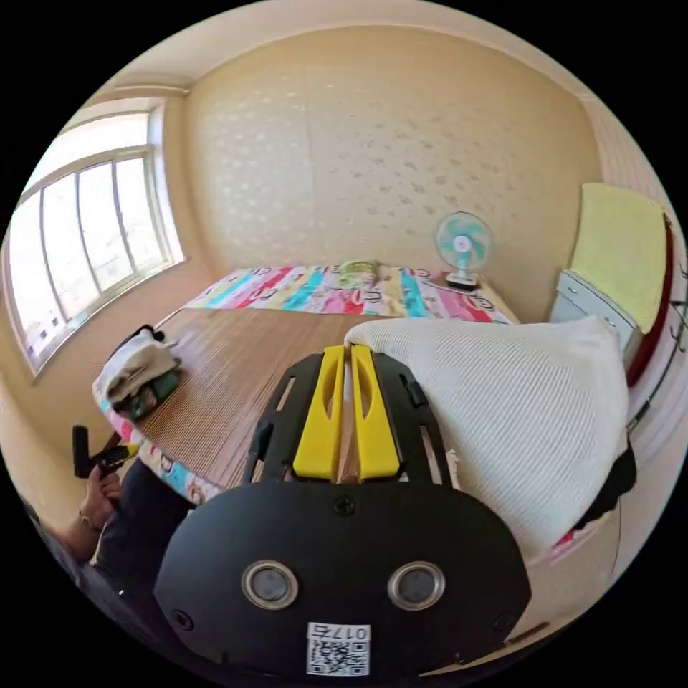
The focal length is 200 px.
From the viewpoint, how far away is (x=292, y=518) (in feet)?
0.135

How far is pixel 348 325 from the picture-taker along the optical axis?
787 millimetres

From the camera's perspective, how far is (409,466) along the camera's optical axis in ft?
0.193

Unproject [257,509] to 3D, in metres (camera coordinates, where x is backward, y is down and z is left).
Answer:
(-0.042, 0.043, 0.024)

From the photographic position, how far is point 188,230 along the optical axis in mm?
1345

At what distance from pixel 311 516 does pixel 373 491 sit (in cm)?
1.8

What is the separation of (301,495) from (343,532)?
0.015 meters

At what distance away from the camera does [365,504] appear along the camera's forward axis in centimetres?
4.5

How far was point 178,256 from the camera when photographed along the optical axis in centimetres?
135.1

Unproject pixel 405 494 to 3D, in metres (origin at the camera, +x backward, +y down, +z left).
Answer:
(-0.046, 0.040, -0.017)

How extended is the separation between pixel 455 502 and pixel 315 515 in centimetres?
4.0

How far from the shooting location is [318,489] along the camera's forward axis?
0.048 m

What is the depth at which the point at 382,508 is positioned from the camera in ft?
0.143

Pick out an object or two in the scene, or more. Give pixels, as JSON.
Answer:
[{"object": "white pants", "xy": [516, 416]}, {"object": "yellow cover", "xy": [616, 266]}, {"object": "brown striped mat", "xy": [237, 373]}, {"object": "small fan", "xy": [462, 244]}, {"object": "window", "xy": [86, 216]}, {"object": "colourful sheet", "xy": [300, 286]}]
